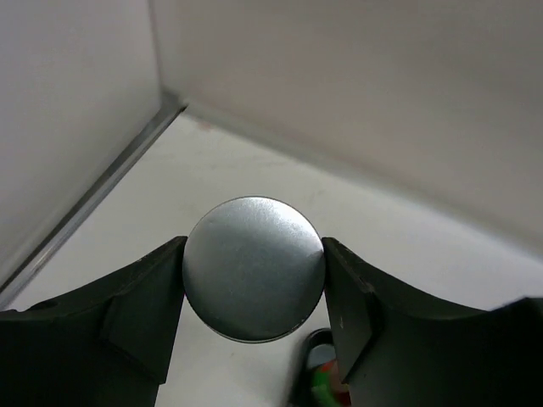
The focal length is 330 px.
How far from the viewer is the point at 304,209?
0.55 meters

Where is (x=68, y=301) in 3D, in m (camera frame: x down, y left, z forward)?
(0.022, 0.046, 0.077)

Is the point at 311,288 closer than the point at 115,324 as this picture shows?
No

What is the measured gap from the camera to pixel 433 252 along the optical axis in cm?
54.0

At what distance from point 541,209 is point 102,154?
2.405ft

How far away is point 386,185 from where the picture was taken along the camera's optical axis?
599 mm

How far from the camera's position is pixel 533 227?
0.55 m

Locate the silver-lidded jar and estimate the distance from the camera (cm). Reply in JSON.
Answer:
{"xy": [253, 270], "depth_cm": 12.7}

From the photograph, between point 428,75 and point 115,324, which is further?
point 428,75

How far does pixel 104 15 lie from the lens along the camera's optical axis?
459 mm

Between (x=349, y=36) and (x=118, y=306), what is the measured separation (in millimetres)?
464

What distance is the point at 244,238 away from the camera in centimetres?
13.2

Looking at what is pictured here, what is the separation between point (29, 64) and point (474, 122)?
1.886ft

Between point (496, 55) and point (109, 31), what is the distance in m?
0.52

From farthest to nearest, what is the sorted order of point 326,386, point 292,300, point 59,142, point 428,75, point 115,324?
1. point 59,142
2. point 428,75
3. point 326,386
4. point 292,300
5. point 115,324

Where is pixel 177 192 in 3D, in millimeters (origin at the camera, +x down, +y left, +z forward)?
(-25, 142, 535)

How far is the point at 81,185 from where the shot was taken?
55.8cm

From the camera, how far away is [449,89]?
1.432 ft
